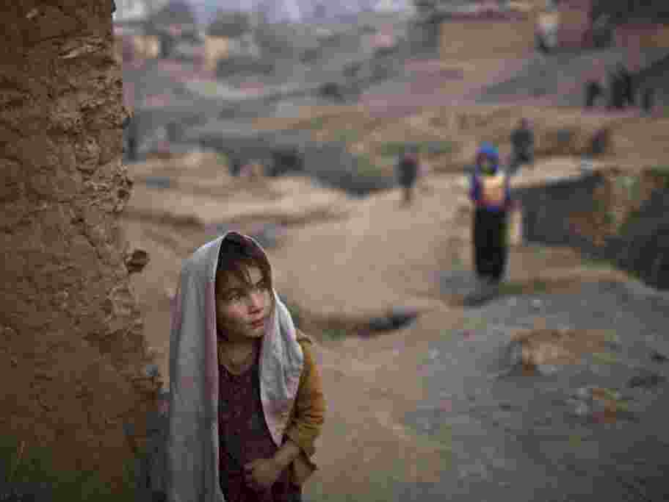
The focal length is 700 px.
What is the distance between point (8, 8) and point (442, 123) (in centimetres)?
2406

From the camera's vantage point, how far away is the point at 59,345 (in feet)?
8.07

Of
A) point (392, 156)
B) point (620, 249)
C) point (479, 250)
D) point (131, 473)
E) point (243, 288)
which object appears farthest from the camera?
point (392, 156)

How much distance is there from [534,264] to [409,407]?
5922mm

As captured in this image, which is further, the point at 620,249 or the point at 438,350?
the point at 620,249

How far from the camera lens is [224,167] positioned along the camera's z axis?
24623 mm

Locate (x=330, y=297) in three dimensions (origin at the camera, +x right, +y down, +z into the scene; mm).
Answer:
(-47, 598, 9047)

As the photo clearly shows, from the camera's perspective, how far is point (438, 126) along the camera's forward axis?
25.4 metres

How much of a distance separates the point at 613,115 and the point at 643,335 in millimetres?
16081

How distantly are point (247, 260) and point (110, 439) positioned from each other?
38.6 inches

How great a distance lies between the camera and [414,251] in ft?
39.7

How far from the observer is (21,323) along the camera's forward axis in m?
2.38

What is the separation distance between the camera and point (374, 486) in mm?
3393

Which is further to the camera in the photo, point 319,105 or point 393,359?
point 319,105

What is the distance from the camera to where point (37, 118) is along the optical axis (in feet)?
7.72

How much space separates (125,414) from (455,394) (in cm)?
320

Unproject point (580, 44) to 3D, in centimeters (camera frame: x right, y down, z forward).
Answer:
(1151, -965, 3276)

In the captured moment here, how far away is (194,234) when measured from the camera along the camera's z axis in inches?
515

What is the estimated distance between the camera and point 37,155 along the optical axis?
93.3 inches

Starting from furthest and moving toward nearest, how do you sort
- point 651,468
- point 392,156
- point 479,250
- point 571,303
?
point 392,156, point 479,250, point 571,303, point 651,468

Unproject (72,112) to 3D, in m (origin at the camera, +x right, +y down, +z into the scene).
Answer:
(-0.91, -0.48, 2.43)

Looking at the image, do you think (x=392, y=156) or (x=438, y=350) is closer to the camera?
(x=438, y=350)

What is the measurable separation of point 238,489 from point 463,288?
7453 mm
